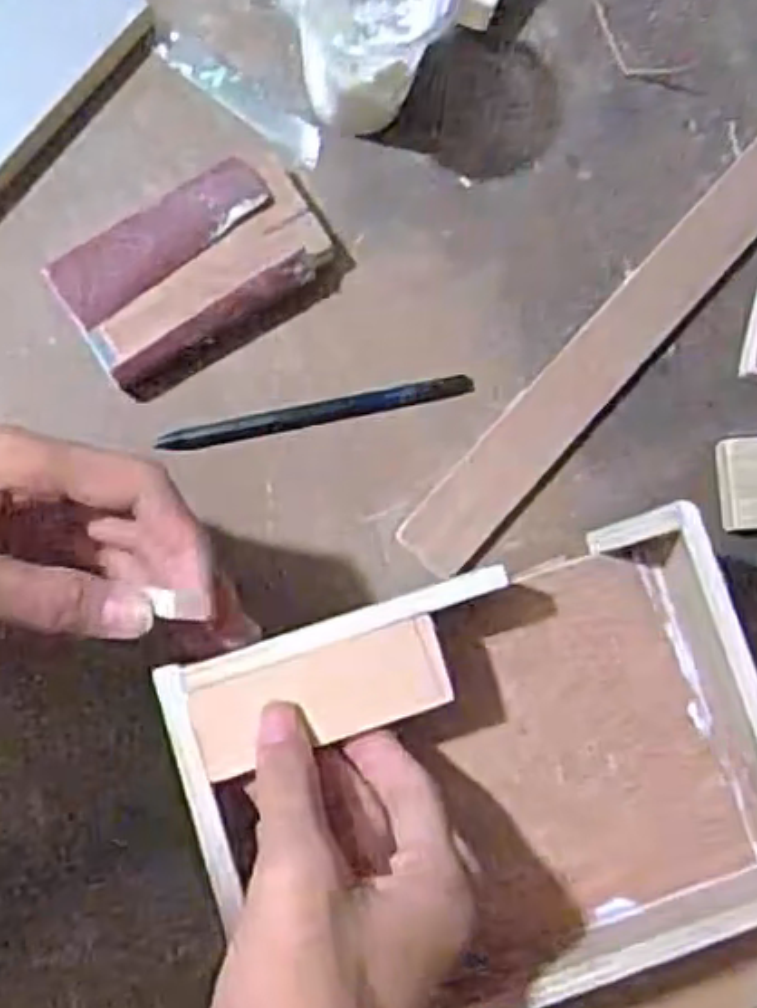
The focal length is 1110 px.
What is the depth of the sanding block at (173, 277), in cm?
48.8
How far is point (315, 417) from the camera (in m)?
0.483
